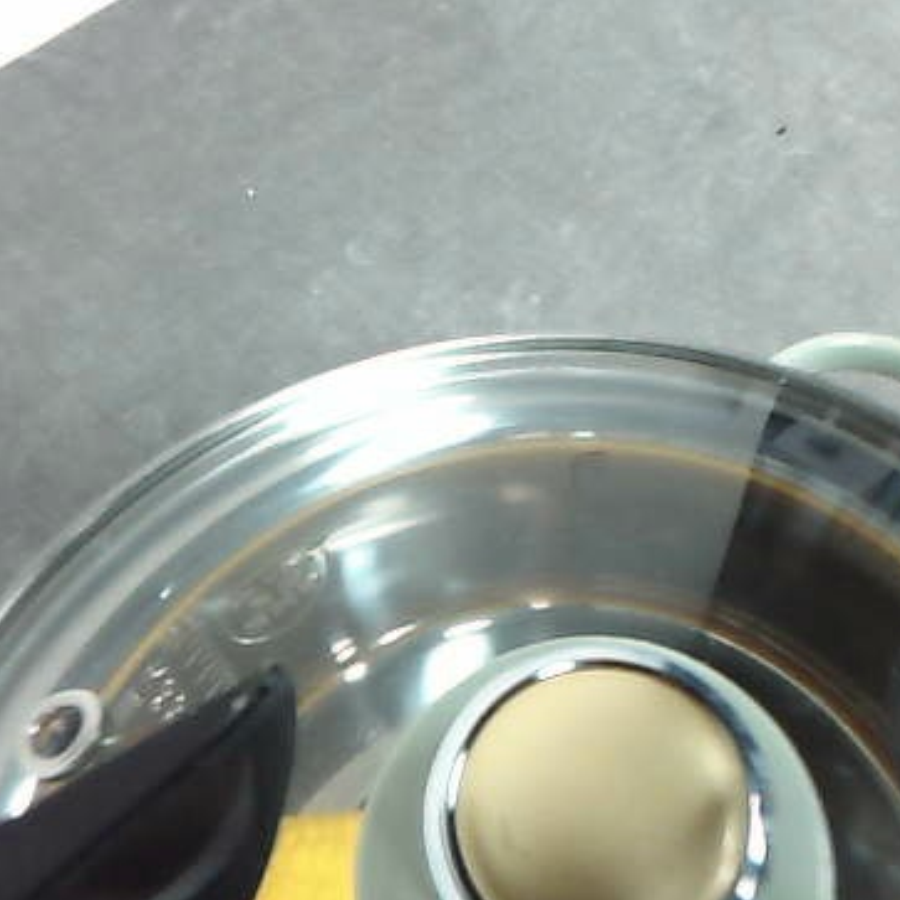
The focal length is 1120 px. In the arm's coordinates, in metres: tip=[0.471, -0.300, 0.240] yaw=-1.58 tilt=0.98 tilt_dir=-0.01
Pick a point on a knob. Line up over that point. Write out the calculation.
Knob: pixel (601, 802)
Spot straight below the gripper: (594, 768)
Gap right in the picture ≈ 0.001 m
Gap up in the picture ≈ -0.005 m
Picture right, in the arm's axes = (cos(yaw), sin(yaw)) = (cos(-1.58), sin(-1.58)) = (-0.009, -1.000)
Picture up, in the arm's axes = (-sin(yaw), cos(yaw)) = (1.000, -0.009)
Move = gap right * picture right + gap up * picture up = 0.001 * (-0.009, -1.000) + (-0.005) * (1.000, -0.009) = (-0.005, -0.001) m
New position = tip + move = (0.471, -0.300) + (-0.005, -0.001) = (0.466, -0.301) m
Distance to move = sqrt((-0.005)^2 + (-0.001)^2) = 0.005 m
Already lined up (within 0.02 m)? 0.005 < 0.02, so yes
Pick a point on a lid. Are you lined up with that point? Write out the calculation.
Lid: pixel (526, 472)
Spot straight below the gripper: (594, 768)
Gap right in the picture ≈ -0.015 m
Gap up in the picture ≈ 0.096 m
Picture right, in the arm's axes = (cos(yaw), sin(yaw)) = (cos(-1.58), sin(-1.58)) = (-0.009, -1.000)
Picture up, in the arm's axes = (-sin(yaw), cos(yaw)) = (1.000, -0.009)
Move = gap right * picture right + gap up * picture up = -0.015 * (-0.009, -1.000) + 0.096 * (1.000, -0.009) = (0.096, 0.014) m
New position = tip + move = (0.471, -0.300) + (0.096, 0.014) = (0.567, -0.286) m
Distance to move = sqrt(0.096^2 + 0.014^2) = 0.097 m
Lined up (within 0.02 m)? 0.097 >= 0.02, so no
